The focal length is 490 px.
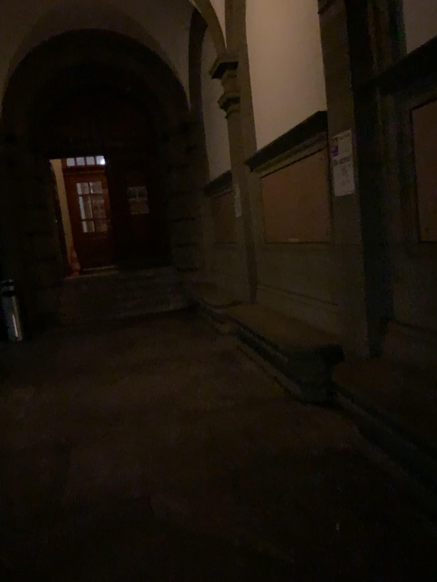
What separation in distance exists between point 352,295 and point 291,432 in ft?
3.62

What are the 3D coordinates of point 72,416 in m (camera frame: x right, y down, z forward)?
(-1.24, 1.13, 4.18)

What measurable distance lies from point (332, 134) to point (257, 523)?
99.5 inches

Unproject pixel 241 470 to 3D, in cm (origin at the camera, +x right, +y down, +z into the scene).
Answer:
(14, 111, 291)

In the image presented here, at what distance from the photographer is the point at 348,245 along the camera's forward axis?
143 inches

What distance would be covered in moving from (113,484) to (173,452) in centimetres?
47

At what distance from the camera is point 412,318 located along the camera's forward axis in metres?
2.98

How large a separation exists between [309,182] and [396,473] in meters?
2.61

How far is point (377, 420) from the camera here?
262 centimetres

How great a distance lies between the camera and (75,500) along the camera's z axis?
2791 millimetres

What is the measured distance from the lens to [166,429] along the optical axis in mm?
3639

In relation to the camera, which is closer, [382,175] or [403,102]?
[403,102]

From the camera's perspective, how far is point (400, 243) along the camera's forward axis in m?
3.04

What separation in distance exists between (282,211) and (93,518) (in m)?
3.32

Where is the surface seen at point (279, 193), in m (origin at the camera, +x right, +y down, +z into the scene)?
(0.63, -0.92, 4.88)

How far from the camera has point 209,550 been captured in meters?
2.22

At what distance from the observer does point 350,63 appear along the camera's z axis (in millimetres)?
3145

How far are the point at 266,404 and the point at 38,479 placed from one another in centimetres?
177

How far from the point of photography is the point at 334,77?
10.8ft
